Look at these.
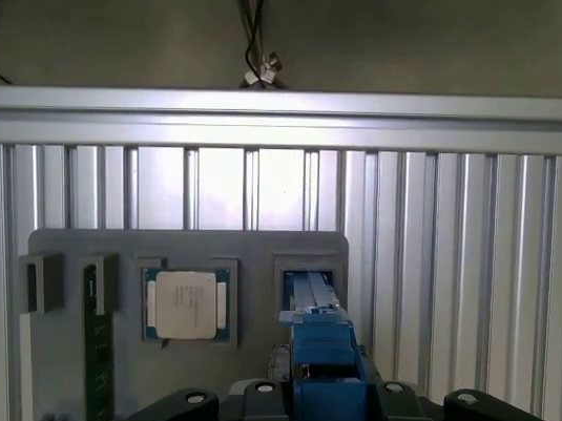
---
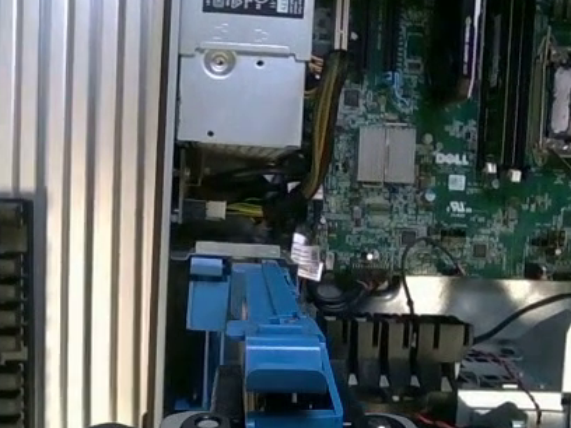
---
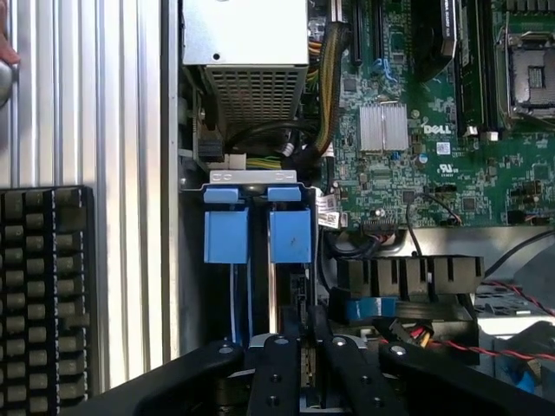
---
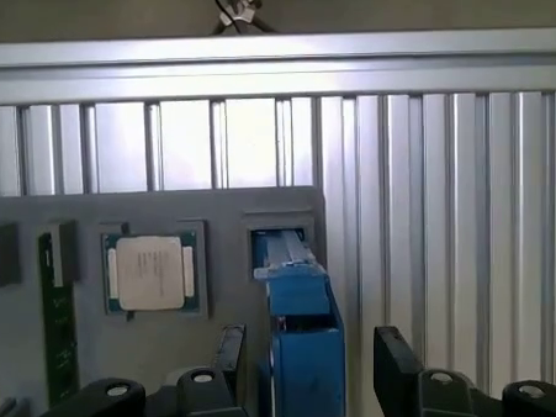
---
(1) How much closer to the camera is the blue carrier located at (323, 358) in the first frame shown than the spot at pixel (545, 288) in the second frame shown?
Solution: 35.2 centimeters.
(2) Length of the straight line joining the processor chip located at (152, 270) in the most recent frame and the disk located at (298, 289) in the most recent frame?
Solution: About 15.9 centimeters.
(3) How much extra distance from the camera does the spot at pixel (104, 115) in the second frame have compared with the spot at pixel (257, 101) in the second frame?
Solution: About 15.6 centimeters.
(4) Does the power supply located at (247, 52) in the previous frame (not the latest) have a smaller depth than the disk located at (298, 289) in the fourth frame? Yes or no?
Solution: No.
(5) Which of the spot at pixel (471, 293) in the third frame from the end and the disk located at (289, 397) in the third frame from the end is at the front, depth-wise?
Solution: The disk located at (289, 397) in the third frame from the end.
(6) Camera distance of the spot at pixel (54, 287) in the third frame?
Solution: About 29.0 centimeters.
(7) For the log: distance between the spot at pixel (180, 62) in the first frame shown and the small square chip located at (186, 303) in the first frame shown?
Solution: About 99.2 centimeters.
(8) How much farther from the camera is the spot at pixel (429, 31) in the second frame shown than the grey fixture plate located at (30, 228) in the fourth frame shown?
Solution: 15.6 centimeters.
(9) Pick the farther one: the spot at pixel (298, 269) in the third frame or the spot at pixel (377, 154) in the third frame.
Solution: The spot at pixel (377, 154) in the third frame.
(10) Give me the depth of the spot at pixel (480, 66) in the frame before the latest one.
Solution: About 30.7 centimeters.
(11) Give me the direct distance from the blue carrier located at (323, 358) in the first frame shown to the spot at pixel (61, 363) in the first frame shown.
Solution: About 22.1 centimeters.
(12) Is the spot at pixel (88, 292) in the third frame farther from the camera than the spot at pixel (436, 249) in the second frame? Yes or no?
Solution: No.
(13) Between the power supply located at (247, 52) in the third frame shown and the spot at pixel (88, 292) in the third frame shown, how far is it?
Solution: About 25.9 centimeters.
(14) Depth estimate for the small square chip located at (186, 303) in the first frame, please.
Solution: About 25.1 centimeters.
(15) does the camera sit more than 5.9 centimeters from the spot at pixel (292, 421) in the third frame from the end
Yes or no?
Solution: Yes.
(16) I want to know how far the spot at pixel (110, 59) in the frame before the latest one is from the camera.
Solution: About 33.9 centimeters.
